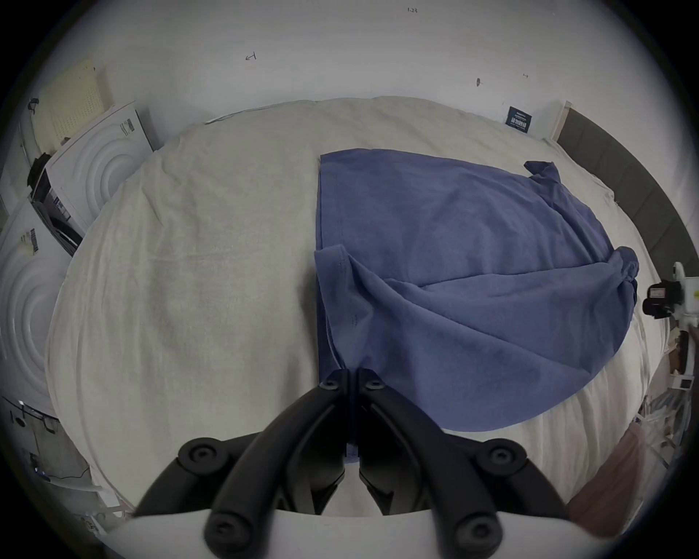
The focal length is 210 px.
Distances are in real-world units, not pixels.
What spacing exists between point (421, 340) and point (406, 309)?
26mm

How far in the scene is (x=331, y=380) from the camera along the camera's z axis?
0.314ft

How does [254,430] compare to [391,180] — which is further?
[391,180]

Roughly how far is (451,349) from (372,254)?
10.1 centimetres

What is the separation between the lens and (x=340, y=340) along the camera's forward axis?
0.456ft

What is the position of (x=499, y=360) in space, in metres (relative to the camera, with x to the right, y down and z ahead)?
(0.122, 0.066, 0.133)

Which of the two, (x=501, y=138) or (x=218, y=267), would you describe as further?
(x=501, y=138)

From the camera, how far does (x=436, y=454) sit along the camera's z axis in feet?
0.140

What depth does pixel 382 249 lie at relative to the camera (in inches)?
7.07

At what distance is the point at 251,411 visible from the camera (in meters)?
0.116

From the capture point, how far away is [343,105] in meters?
0.504

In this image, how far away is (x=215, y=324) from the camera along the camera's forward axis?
0.485ft

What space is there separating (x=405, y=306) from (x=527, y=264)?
0.161m

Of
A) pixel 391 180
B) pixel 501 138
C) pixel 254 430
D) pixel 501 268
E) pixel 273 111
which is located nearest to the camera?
pixel 254 430

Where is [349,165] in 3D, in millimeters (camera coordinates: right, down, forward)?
(-1, -155, 253)

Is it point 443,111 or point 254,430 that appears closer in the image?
point 254,430

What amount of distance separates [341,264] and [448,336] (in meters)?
0.101

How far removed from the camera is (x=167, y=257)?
18.5 centimetres

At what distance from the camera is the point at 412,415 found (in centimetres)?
6.3

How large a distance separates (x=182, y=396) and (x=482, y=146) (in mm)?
649

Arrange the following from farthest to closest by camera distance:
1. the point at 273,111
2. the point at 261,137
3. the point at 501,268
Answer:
1. the point at 273,111
2. the point at 261,137
3. the point at 501,268

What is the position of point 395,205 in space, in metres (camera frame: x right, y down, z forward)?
(0.049, -0.079, 0.208)

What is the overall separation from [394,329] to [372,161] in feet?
0.747
